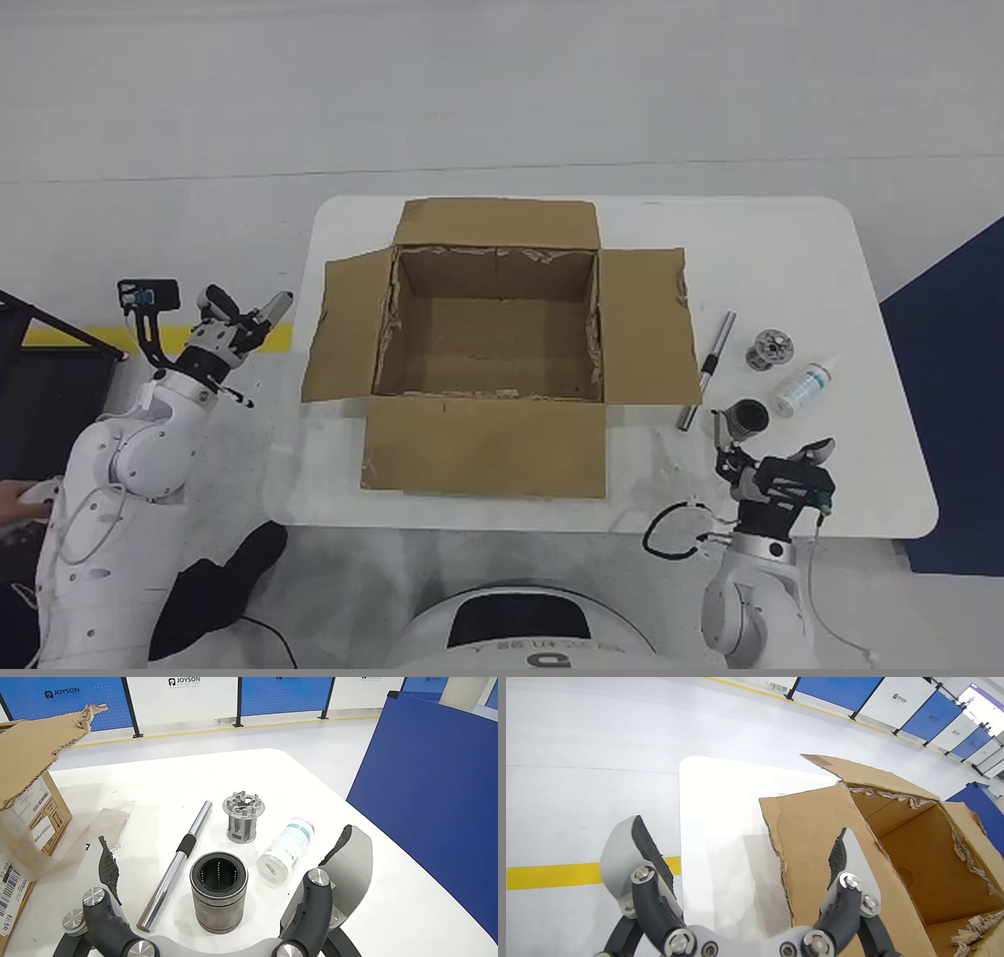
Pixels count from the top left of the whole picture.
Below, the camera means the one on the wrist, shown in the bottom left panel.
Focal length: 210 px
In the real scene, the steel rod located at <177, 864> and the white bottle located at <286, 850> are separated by 0.13 m, point to point.
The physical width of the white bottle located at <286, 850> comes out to 0.04 m.
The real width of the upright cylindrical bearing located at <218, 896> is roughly 0.05 m.
